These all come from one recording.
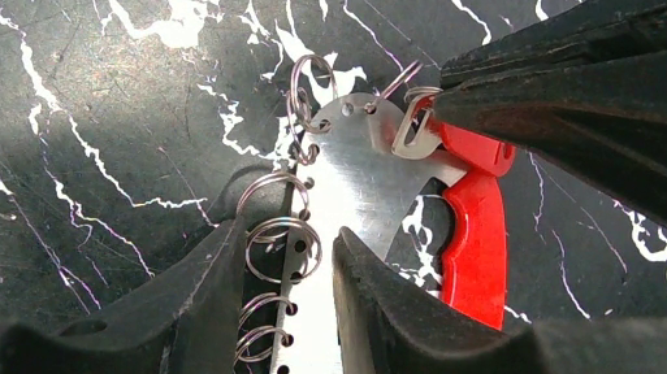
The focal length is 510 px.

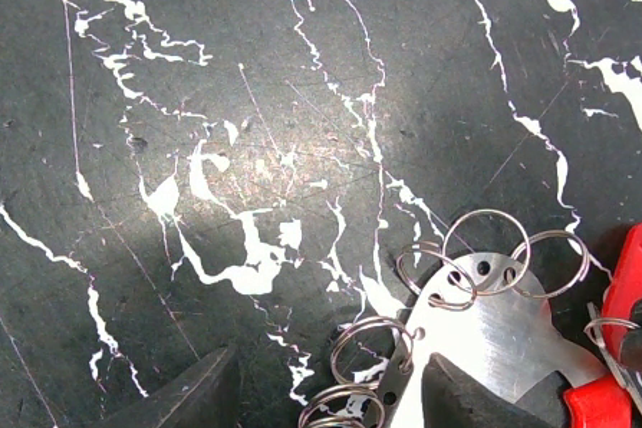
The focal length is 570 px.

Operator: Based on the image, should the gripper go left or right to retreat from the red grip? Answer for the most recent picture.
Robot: left
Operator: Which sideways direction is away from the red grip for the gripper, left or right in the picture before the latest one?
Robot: left
